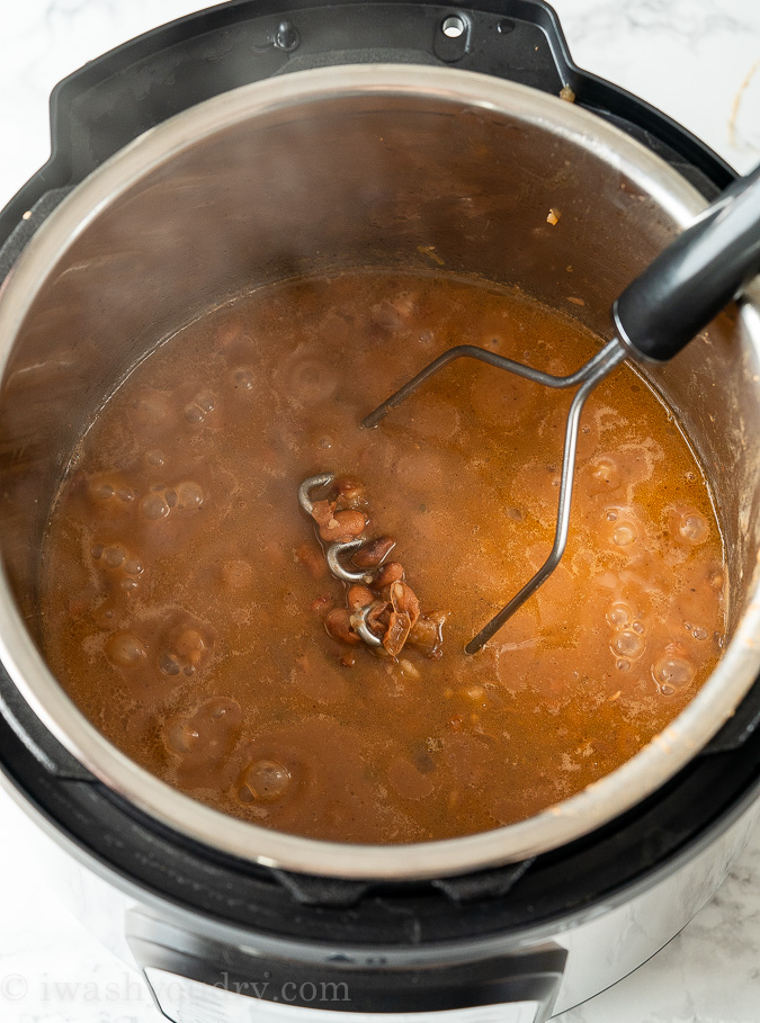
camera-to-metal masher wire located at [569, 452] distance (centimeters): 43
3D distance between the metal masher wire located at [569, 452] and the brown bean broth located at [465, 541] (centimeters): 6
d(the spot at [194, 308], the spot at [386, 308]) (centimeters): 7
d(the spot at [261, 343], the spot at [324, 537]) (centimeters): 8
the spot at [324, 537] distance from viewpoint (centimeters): 46
